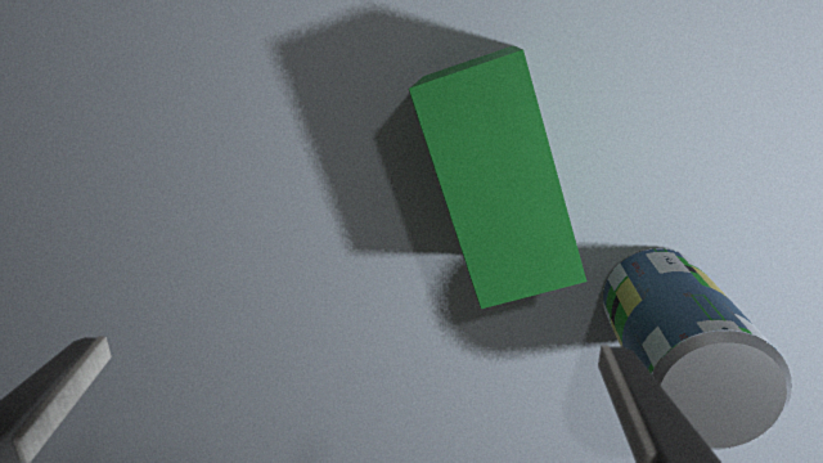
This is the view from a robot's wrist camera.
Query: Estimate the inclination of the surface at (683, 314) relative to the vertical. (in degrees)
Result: 0
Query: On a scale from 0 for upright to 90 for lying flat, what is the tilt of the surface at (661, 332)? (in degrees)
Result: 0
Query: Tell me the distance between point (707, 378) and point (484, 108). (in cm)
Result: 16.6
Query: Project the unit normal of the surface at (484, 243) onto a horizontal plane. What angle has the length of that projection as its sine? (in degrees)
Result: 0
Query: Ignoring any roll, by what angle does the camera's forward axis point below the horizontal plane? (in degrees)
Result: 71
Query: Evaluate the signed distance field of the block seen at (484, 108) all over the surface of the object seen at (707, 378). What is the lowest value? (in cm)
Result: 4.0
